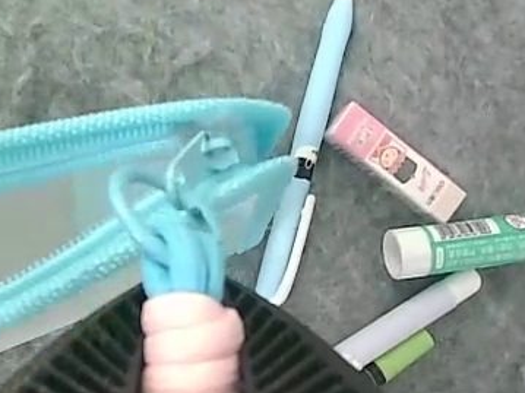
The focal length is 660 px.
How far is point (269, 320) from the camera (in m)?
0.118
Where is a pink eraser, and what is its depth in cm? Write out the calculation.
Position in the image: (359, 135)
Opposite edges: (337, 118), (455, 208)
Size in the image = √((455 - 337)² + (208 - 118)²) = 148 px
Physical size ≈ 5.9 cm
Depth = focal length × physical size / size in the image = 660 × 5.9 / 148 = 26.3 cm
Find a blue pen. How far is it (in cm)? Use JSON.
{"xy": [294, 215], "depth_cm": 25.6}
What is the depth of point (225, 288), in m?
0.128
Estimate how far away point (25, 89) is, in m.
0.249
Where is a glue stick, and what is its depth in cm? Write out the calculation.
Position in the image: (417, 252)
Opposite edges: (484, 218), (490, 266)
Size in the image = √((490 - 484)² + (266 - 218)²) = 48 px
Physical size ≈ 1.9 cm
Depth = focal length × physical size / size in the image = 660 × 1.9 / 48 = 26.1 cm
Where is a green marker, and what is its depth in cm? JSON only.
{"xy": [395, 361], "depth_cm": 25.6}
